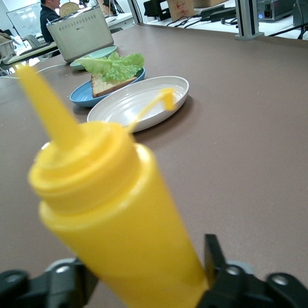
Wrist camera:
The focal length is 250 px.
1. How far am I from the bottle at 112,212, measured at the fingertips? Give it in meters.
roughly 0.097 m
